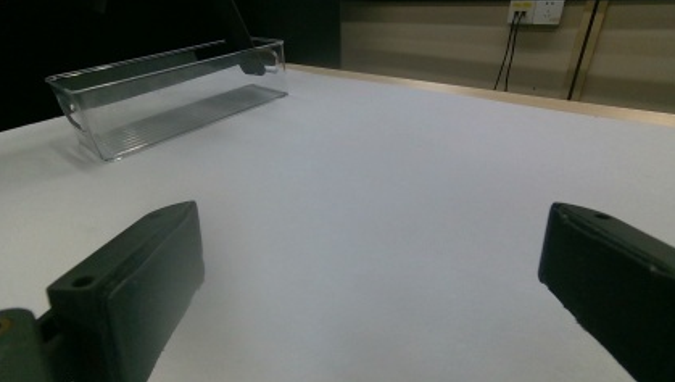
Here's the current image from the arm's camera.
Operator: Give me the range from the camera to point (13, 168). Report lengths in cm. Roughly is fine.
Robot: 36
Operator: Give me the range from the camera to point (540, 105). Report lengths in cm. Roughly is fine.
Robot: 45
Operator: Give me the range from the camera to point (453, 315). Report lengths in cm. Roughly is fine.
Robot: 18
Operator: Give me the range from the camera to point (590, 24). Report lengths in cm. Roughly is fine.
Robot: 120
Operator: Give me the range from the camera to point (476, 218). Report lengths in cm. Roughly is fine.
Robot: 24
